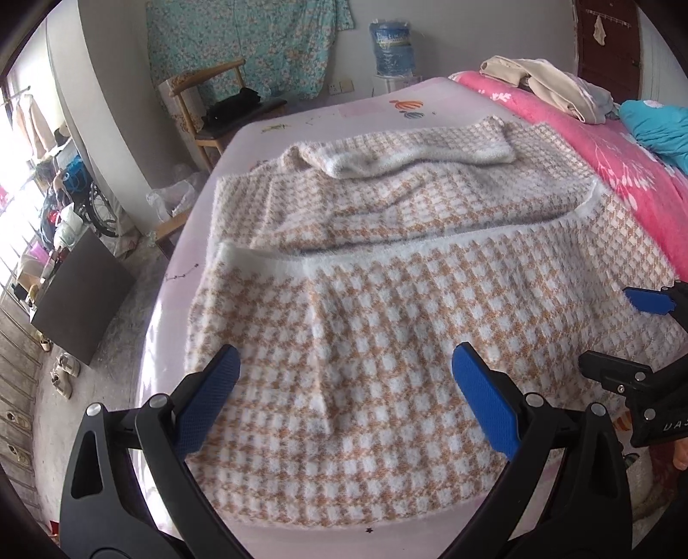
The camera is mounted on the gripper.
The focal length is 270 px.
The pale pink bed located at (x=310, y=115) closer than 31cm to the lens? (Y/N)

N

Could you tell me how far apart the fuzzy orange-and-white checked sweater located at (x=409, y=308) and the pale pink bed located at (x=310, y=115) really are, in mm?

552mm

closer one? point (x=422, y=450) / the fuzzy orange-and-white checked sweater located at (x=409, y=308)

Point (x=422, y=450)

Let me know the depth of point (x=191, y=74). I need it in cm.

105.0cm

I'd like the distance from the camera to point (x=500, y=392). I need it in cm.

6.9cm

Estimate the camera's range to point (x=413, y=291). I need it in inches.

6.1in

